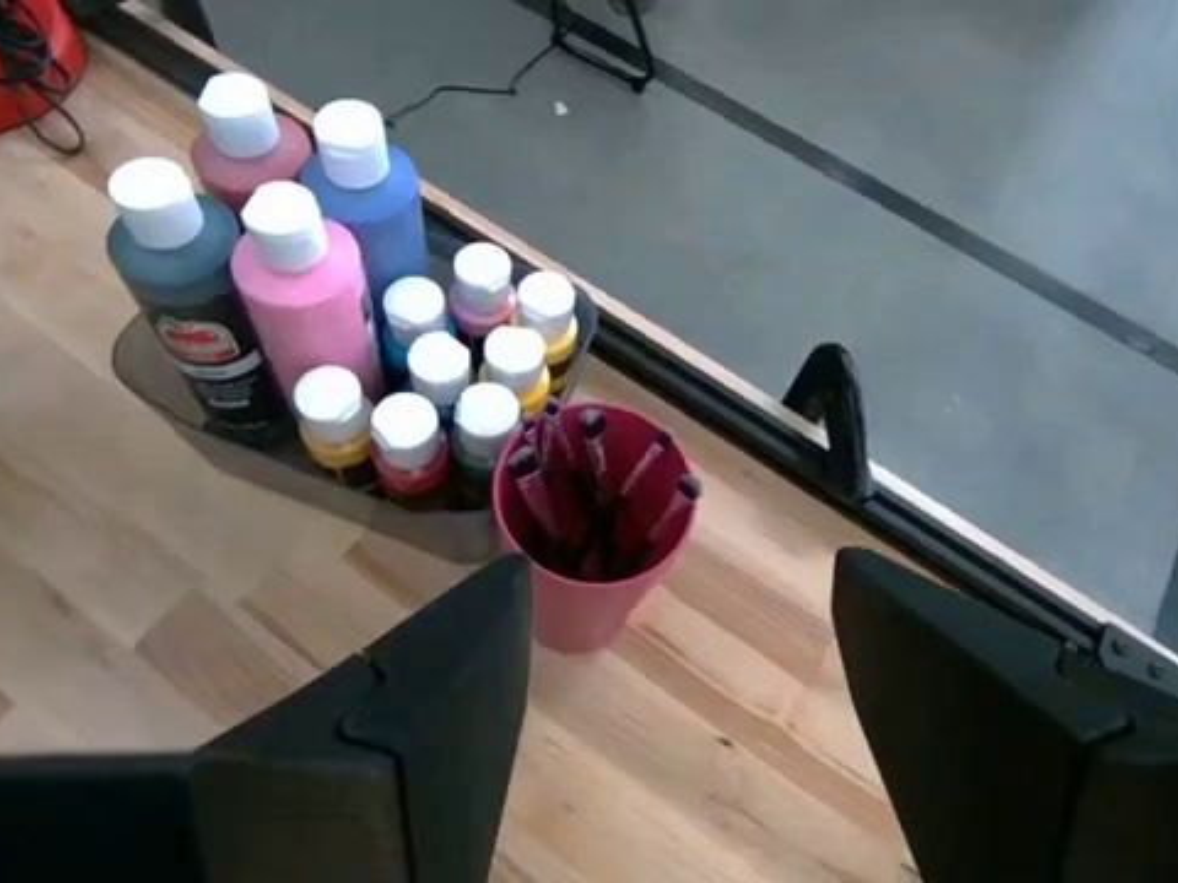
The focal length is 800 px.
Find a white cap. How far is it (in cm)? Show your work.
Pixel: (155, 207)
Edge pixels: (121, 220), (190, 186)
Size in the image = √((190 - 121)² + (220 - 186)²) = 77 px
Actual size ≈ 2.7 cm
Depth = focal length × actual size / size in the image = 800 × 2.7 / 77 = 28.1 cm
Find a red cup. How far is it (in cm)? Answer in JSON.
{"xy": [582, 609], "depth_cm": 31.5}
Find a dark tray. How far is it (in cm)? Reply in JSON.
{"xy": [450, 531], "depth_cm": 37.3}
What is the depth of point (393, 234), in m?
0.348
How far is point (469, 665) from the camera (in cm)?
7.4
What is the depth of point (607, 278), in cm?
160.7
